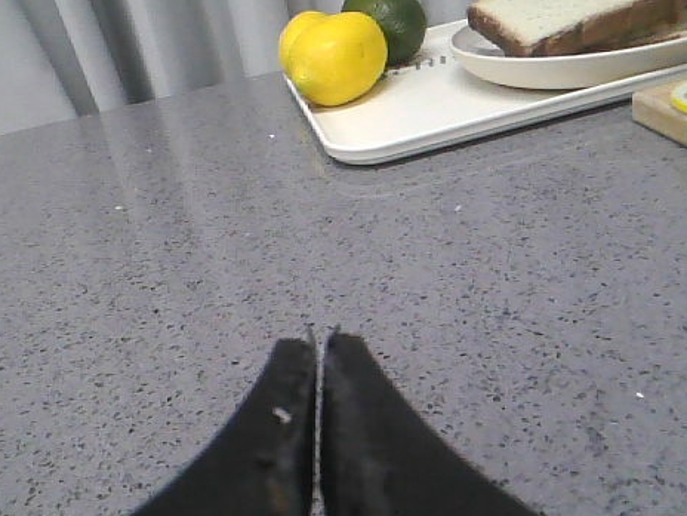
- What distance is the spot at (162, 255) from the camera at, in mm? Reply in plain English.
- Around 368 mm.
- Give me the depth of the spot at (393, 28). In mm, please. Reply in plain English.
- Depth: 566 mm.
- Which is at a greater distance from the camera, the spot at (28, 466) or the spot at (393, 424)? Reply in plain English.
- The spot at (28, 466), by depth.
- 400 mm: is the spot at (67, 52) farther than that from the camera?
- yes
- Give the depth of the spot at (587, 353) relative to the camera. In mm, please. Reply in plain English.
- The camera is 240 mm from the spot at (587, 353).
- Can you estimate how far the spot at (393, 28) is from the spot at (393, 424), in mm? Reply in plain English.
- Roughly 520 mm in a straight line.
- I'd like the distance from the camera to the spot at (17, 95). In mm, please. Reply in plain English.
- Close to 659 mm.
- distance from the spot at (587, 353) to the spot at (17, 95), in mm? Reply in plain English.
- Approximately 595 mm.
